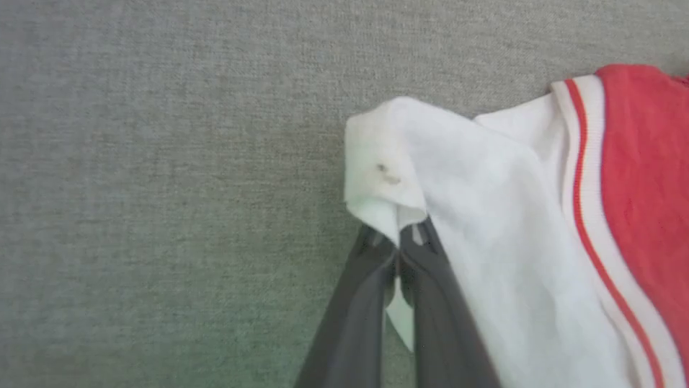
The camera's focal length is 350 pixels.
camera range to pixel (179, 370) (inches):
4
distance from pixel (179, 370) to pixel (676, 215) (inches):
7
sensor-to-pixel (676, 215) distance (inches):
5
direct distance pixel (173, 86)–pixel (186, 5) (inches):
1
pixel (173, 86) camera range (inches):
4
